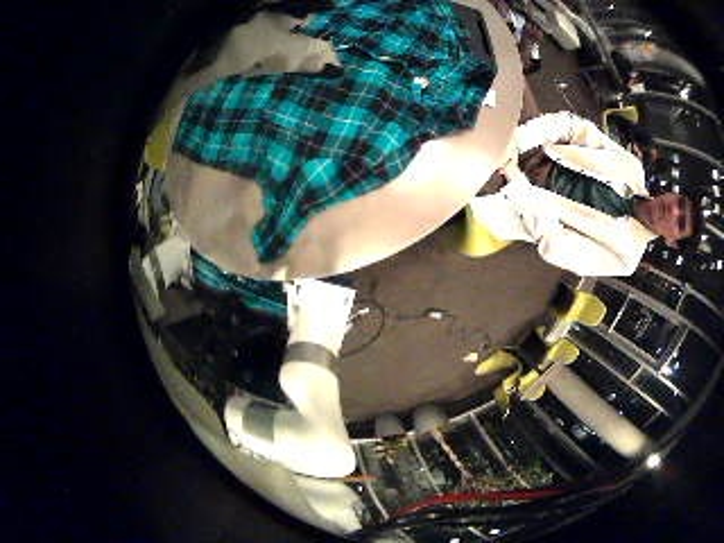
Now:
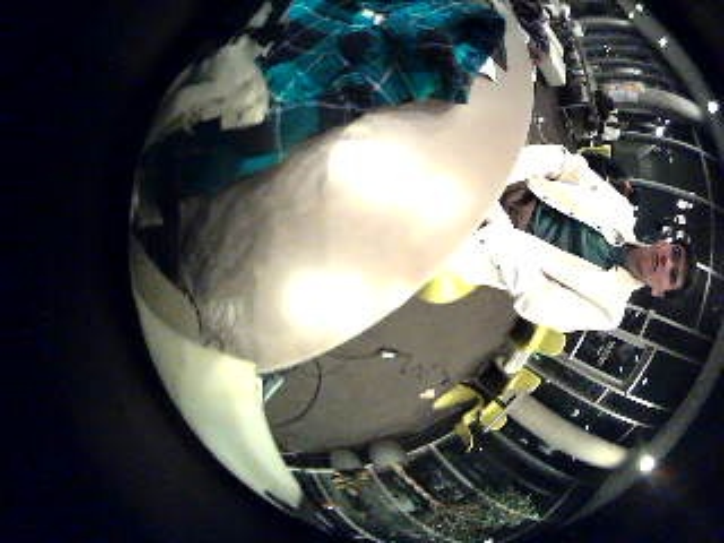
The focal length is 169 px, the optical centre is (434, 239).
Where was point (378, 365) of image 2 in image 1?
[426, 326]
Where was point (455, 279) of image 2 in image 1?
[487, 232]
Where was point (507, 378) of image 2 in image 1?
[547, 348]
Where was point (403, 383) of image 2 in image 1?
[448, 345]
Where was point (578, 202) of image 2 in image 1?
[588, 161]
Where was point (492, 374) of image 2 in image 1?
[532, 342]
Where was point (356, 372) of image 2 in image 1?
[408, 332]
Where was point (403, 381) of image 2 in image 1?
[448, 343]
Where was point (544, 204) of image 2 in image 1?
[559, 165]
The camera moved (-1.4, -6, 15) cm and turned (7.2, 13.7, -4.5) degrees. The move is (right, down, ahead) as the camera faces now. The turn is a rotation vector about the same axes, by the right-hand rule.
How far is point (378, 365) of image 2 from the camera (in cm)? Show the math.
Same point in image 1: (426, 326)
Lens distortion: too large to triangulate
Depth: about 105.9 cm
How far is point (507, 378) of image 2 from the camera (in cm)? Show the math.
Same point in image 1: (547, 348)
Lens distortion: too large to triangulate
Depth: about 201.5 cm
